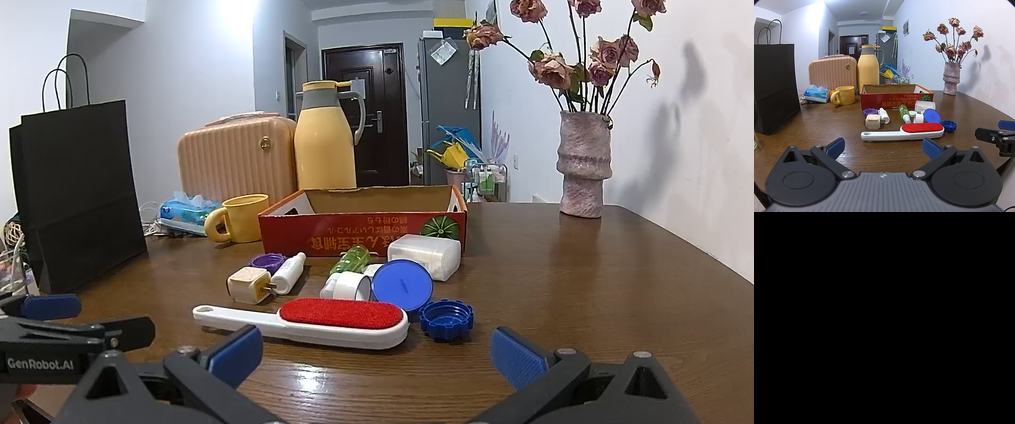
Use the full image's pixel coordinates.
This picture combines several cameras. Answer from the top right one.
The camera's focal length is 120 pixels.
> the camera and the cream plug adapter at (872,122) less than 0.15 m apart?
No
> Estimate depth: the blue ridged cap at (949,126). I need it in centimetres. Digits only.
35.4
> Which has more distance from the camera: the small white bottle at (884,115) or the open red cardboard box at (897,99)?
open red cardboard box
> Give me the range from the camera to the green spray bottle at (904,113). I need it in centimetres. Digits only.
42.1
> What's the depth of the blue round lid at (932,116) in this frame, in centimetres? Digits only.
38.3
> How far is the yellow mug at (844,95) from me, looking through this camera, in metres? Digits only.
0.549
